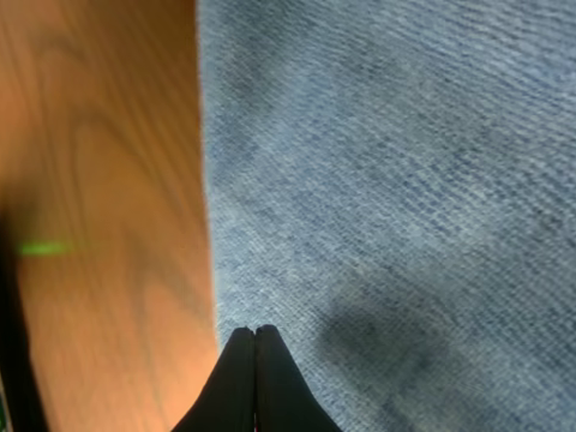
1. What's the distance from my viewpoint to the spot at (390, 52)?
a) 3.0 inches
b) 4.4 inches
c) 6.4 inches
b
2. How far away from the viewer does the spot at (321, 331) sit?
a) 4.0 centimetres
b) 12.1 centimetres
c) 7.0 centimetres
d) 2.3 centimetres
b
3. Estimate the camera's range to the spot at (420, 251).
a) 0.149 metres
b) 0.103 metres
b
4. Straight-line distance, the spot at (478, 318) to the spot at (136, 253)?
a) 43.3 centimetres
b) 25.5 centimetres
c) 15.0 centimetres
c
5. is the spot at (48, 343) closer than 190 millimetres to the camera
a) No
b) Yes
a
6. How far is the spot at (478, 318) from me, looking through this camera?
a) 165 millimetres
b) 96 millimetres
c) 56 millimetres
b
